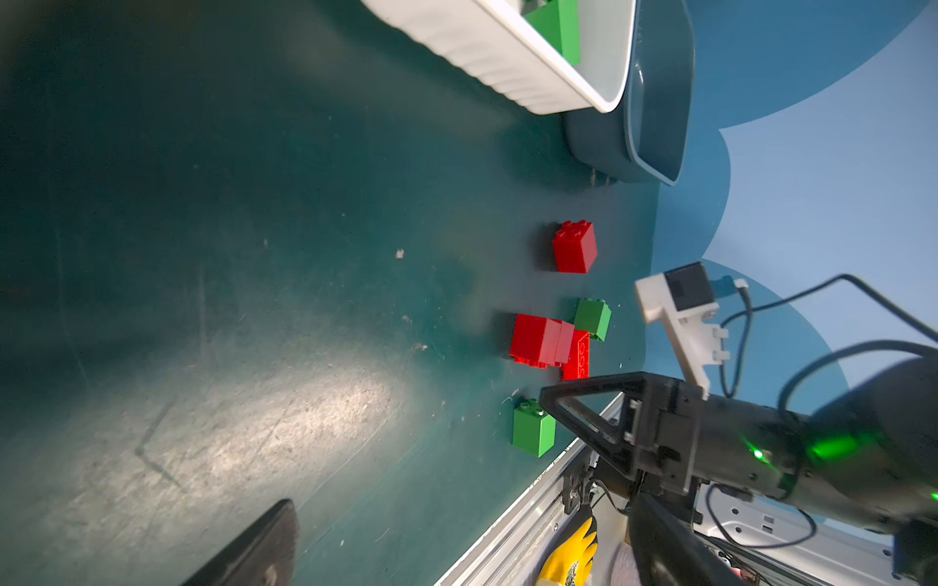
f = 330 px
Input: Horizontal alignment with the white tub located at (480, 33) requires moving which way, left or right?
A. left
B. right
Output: B.
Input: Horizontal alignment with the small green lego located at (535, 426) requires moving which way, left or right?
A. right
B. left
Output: A.
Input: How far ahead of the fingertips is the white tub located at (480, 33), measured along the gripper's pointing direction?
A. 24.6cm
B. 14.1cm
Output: B.
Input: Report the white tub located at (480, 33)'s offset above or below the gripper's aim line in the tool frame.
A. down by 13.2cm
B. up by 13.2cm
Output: B.
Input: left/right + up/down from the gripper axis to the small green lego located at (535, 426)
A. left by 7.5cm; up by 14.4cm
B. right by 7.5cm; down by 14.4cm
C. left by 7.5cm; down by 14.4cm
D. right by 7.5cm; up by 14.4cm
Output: B.
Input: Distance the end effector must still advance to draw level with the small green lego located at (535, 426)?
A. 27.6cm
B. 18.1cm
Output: B.
